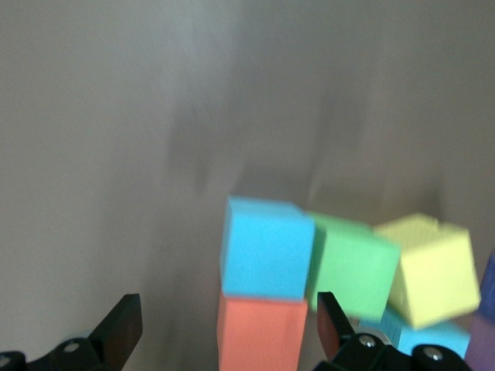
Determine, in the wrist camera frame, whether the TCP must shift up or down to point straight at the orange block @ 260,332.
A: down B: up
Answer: A
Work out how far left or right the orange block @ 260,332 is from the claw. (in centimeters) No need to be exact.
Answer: 2 centimeters right.
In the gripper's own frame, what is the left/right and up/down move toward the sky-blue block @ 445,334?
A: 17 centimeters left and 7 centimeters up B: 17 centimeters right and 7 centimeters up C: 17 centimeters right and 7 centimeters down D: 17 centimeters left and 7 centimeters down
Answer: C
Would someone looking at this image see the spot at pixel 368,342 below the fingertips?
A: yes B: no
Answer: A
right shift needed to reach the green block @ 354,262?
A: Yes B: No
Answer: A
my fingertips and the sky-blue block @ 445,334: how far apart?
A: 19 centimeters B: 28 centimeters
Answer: A
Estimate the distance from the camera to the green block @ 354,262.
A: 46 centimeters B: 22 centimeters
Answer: B
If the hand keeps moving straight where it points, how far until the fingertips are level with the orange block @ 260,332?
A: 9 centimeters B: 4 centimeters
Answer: B
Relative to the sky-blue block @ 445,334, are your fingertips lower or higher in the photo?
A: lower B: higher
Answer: B
